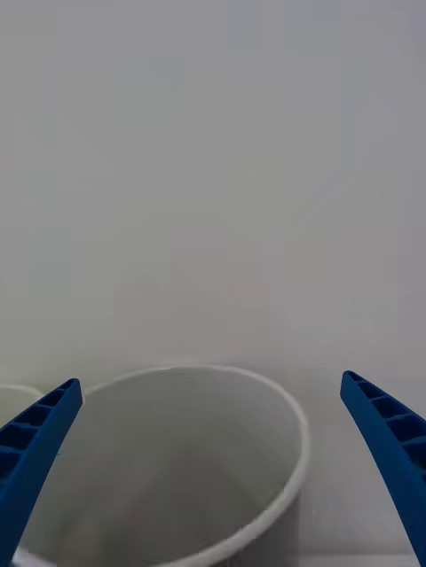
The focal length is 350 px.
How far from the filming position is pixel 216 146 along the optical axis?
0.287 metres

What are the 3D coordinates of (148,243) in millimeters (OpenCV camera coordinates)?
(-53, -35, 295)

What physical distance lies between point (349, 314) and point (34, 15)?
36.2 cm

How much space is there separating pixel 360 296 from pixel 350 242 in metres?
0.048

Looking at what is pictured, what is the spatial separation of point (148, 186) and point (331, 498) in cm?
35.7

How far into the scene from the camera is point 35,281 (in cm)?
30.9

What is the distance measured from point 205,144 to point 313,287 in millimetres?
150

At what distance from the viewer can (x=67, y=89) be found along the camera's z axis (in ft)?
0.956

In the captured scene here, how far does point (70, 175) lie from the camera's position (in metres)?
0.302

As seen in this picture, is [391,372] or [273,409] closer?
[273,409]

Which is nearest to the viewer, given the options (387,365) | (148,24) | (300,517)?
(148,24)

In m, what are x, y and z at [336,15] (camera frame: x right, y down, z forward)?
(0.094, -0.203, 0.260)

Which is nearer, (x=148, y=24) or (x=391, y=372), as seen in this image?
(x=148, y=24)

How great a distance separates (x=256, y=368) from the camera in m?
0.318

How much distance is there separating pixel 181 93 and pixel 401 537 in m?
0.486

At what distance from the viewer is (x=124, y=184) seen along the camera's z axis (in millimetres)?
296

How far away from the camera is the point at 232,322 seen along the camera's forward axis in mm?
307

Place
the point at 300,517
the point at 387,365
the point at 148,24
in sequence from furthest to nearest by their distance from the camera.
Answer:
the point at 300,517 → the point at 387,365 → the point at 148,24

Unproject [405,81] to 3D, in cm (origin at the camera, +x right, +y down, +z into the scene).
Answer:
(14.6, -15.4, 26.1)

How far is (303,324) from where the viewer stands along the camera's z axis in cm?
30.4

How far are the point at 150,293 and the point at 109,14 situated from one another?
231 mm

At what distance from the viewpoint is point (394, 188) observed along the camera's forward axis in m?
0.275

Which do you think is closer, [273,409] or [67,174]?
[273,409]
